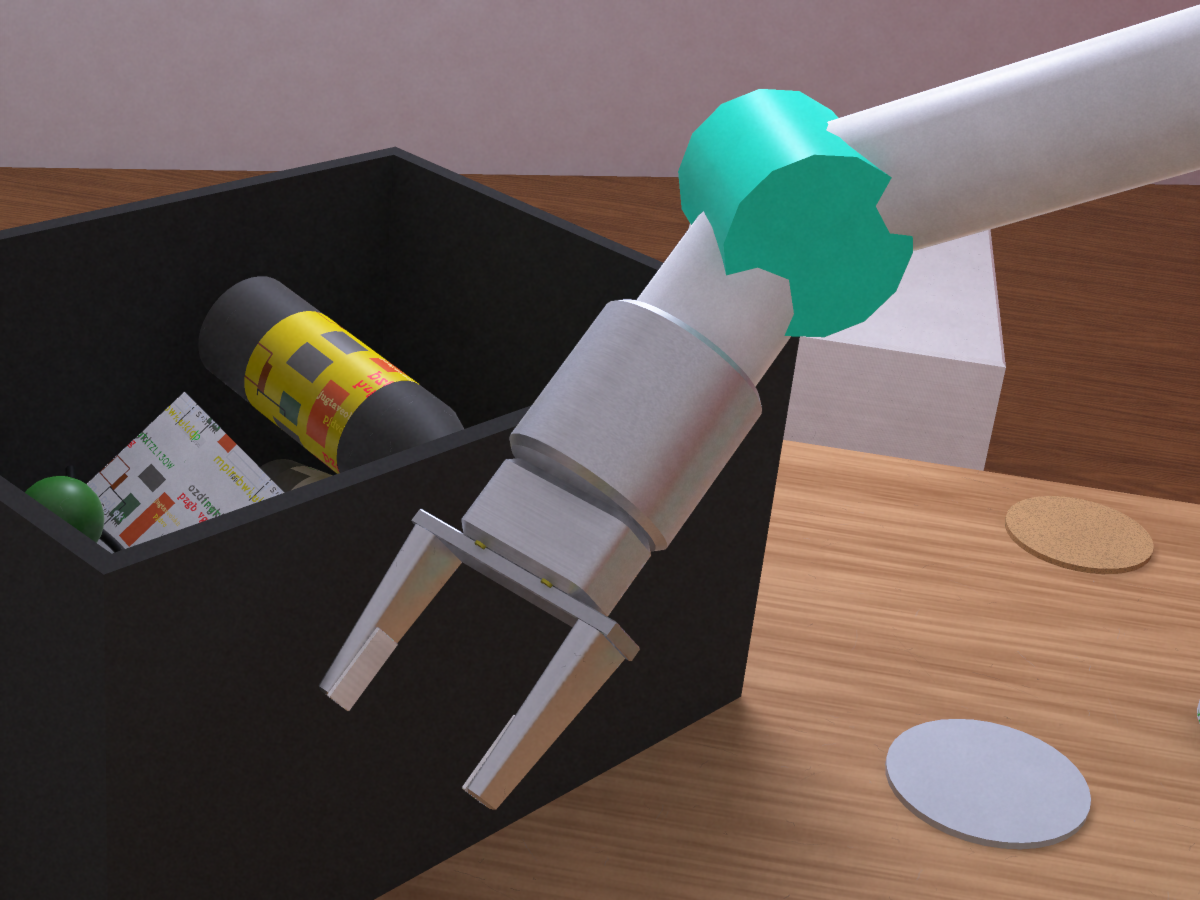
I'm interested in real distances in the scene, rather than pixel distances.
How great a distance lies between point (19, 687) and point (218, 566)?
0.10 metres

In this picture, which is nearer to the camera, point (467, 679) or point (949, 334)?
point (467, 679)

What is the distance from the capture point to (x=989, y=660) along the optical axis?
1.12 m

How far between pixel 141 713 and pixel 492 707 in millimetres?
205

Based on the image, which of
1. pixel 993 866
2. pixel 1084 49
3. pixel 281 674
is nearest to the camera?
pixel 1084 49

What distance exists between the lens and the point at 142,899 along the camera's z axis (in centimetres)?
76.9

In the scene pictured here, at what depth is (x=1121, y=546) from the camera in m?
1.25

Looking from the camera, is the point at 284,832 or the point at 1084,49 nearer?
the point at 1084,49

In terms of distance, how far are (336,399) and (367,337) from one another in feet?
0.68

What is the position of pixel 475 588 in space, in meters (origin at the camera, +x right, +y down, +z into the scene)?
(-0.054, 0.060, 0.850)

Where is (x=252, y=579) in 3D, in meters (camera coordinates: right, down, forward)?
(-0.132, 0.049, 0.745)

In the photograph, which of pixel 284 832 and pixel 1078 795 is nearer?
pixel 284 832

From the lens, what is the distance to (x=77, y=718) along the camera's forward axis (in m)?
0.73

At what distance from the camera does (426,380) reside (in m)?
1.16

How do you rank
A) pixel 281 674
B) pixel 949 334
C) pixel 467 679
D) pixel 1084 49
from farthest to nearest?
pixel 949 334
pixel 467 679
pixel 281 674
pixel 1084 49

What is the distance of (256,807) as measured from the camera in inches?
31.42

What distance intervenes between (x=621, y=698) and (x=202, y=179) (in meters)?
3.06

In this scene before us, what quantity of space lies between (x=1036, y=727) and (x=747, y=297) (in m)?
0.45

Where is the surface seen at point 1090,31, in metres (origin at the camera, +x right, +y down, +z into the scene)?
(1.061, -0.906, 4.252)

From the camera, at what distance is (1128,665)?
1.13 metres

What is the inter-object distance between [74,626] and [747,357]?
26.3 cm

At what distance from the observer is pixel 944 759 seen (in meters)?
1.02

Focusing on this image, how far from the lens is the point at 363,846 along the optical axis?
862mm
